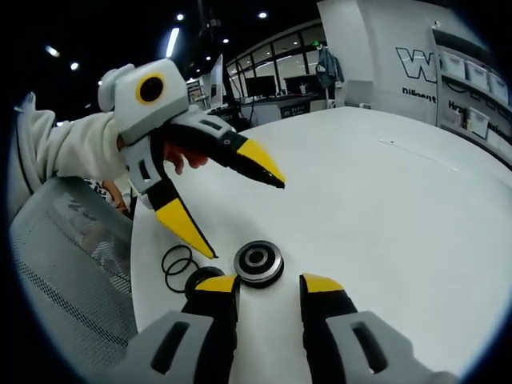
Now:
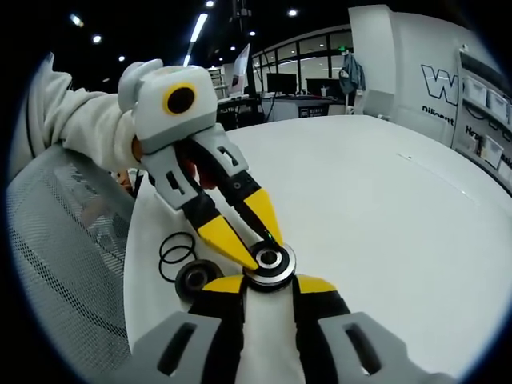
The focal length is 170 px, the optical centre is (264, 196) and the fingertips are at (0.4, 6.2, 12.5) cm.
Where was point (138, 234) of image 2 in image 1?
[140, 251]
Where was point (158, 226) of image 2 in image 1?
[157, 242]
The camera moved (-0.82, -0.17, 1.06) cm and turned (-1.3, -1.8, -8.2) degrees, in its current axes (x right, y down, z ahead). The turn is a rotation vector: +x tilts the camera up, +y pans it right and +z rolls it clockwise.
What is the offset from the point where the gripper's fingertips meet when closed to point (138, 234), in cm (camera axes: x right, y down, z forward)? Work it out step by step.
In image 1: (140, 251)
Lens distortion: too large to triangulate
Estimated depth ≈ 17.7 cm
Right of the camera ≈ -16.8 cm
Down from the camera ≈ 5.1 cm
From the fingertips = (right, down, depth) − fingertips = (-16.8, 5.1, 17.7) − (0.4, 6.2, 12.5) = (-17.2, -1.1, 5.2) cm
Between the fingers? no
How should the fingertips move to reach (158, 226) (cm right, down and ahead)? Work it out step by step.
In image 1: (157, 242)
Lens distortion: too large to triangulate
Estimated depth ≈ 19.0 cm
Right of the camera ≈ -14.1 cm
Down from the camera ≈ 3.8 cm
From the fingertips = (right, down, depth) − fingertips = (-14.1, 3.8, 19.0) − (0.4, 6.2, 12.5) = (-14.5, -2.4, 6.5) cm
Between the fingers? no
